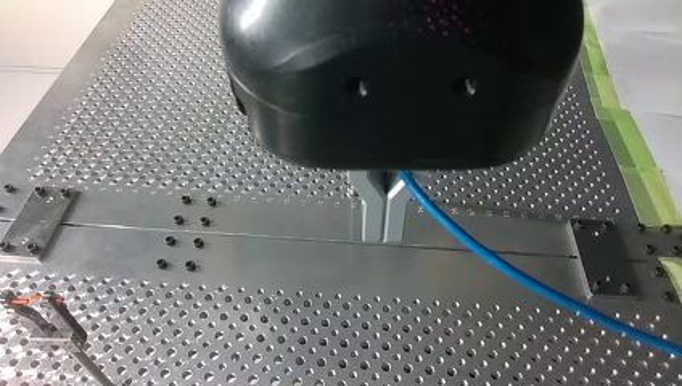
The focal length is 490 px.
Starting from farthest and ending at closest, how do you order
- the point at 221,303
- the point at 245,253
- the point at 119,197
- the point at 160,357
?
the point at 119,197 → the point at 245,253 → the point at 221,303 → the point at 160,357

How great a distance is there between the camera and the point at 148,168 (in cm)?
61.1

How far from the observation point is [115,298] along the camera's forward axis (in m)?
0.49

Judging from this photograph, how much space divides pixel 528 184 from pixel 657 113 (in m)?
0.26

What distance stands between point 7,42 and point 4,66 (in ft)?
0.41

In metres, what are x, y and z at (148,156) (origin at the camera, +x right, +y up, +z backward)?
(-0.252, 0.066, -0.624)

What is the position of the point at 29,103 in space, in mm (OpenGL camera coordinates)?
(-1122, 371, -1735)

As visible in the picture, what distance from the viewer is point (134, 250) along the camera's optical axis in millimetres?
531

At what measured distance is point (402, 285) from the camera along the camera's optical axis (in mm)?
509

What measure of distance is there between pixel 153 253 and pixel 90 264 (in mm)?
64

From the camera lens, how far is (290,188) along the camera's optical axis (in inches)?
23.35

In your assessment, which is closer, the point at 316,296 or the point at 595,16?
the point at 316,296

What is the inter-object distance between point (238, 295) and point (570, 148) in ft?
1.52

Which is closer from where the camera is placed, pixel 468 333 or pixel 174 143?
pixel 468 333

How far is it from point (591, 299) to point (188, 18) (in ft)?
2.46

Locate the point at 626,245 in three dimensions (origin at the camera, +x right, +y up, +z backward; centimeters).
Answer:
(31.2, -4.1, -54.8)

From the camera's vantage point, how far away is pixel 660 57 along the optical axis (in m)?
0.80

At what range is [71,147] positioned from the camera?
0.63m

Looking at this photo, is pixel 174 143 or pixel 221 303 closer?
pixel 221 303

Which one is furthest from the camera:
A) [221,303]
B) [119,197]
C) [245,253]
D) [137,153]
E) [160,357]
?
[137,153]

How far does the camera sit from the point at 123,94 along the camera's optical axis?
705 millimetres

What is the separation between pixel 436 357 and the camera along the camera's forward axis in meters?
0.46

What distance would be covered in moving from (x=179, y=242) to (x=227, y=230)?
0.173 ft
